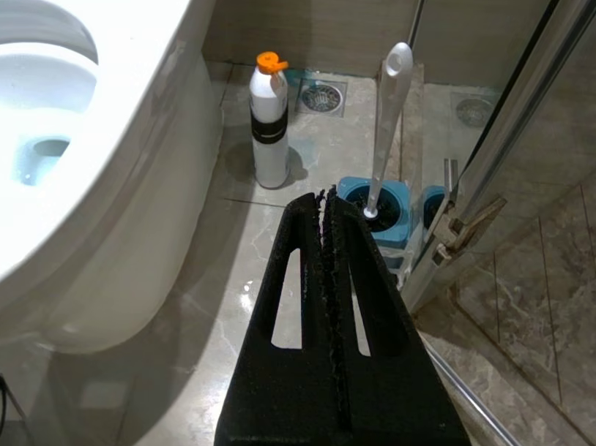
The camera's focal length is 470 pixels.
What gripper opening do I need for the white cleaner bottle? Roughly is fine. 0.06 meters.
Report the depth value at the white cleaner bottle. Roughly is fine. 0.68 meters.
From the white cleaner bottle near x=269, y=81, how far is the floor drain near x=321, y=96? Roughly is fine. 0.35 meters.
